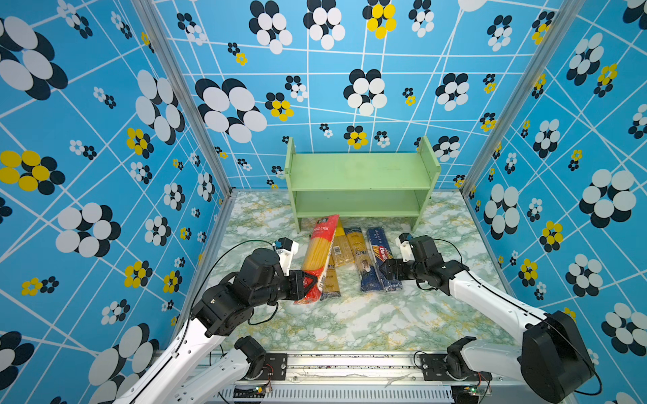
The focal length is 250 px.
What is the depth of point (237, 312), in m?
0.45
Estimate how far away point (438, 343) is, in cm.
79.5
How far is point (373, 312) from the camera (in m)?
0.86
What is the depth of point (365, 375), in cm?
73.8
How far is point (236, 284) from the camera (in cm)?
49.7
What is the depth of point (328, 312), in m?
0.86
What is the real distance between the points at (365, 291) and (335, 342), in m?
0.19
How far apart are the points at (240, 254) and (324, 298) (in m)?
0.39
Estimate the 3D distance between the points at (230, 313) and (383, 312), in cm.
57.6
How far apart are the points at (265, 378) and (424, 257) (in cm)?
58.2
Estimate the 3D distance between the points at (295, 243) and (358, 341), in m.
0.42
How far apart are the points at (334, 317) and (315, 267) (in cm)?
28.0
